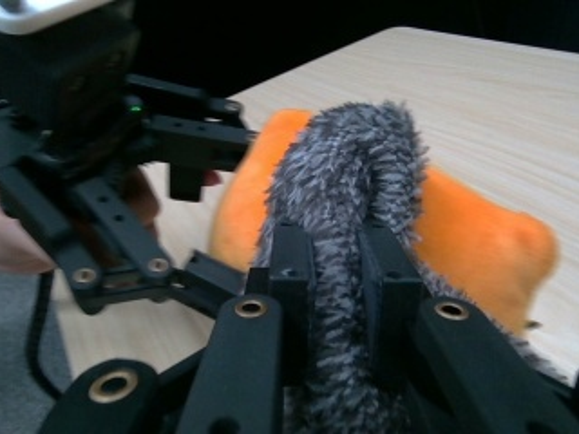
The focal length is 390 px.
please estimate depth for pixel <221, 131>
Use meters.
About 0.17 m.
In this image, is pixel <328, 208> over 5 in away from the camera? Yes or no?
No.
